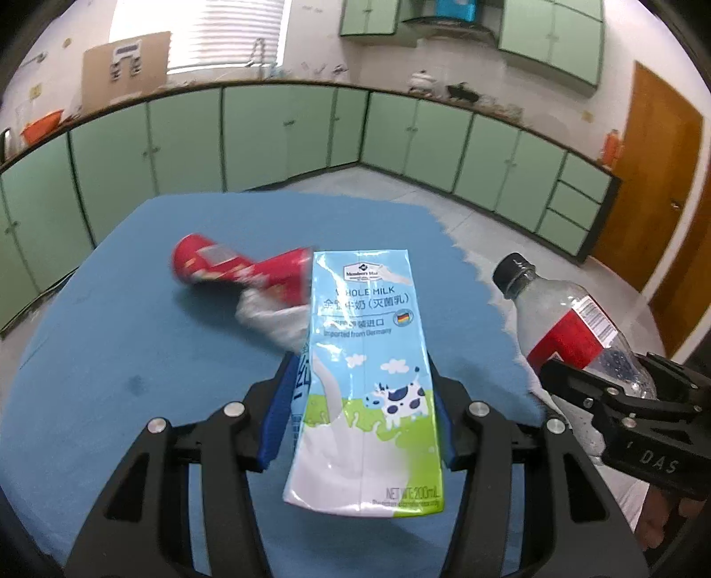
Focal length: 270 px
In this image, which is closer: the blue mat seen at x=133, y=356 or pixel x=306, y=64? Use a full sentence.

Between the blue mat seen at x=133, y=356 and pixel x=306, y=64, the lens is nearest to the blue mat seen at x=133, y=356.

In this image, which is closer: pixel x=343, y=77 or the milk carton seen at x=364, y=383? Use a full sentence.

Between pixel x=343, y=77 and the milk carton seen at x=364, y=383, the lens is nearest to the milk carton seen at x=364, y=383.

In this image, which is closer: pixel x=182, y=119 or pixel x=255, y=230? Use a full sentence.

Between pixel x=182, y=119 and pixel x=255, y=230, the lens is nearest to pixel x=255, y=230.

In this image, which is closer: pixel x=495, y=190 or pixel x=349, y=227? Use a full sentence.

Between pixel x=495, y=190 and pixel x=349, y=227, the lens is nearest to pixel x=349, y=227.

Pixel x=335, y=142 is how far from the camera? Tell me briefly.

The camera sees pixel x=335, y=142 at a depth of 1.960m.

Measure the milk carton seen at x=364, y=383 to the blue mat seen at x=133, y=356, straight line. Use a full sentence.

The actual distance between the milk carton seen at x=364, y=383 and the blue mat seen at x=133, y=356 is close to 0.215m.

